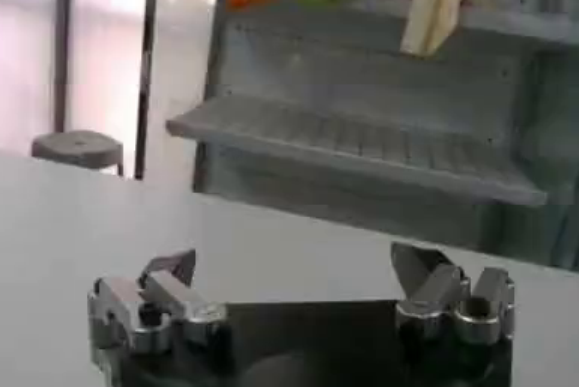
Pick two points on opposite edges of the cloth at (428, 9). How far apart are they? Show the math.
Actual span ≈ 10.6 cm
Endpoints: (410, 2), (457, 22)
Apparent span = √((457 − 410)² + (22 − 2)²) = 51 px
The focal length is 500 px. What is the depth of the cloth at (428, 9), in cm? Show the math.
Distance = focal length × actual span / apparent span = 500 × 10.6 / 51 = 103.9 cm
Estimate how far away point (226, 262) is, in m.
0.505
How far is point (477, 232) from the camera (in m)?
1.485
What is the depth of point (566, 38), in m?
1.044
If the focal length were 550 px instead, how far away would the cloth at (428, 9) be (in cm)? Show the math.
Distance = focal length × actual span / apparent span = 550 × 10.6 / 51 = 114.3 cm
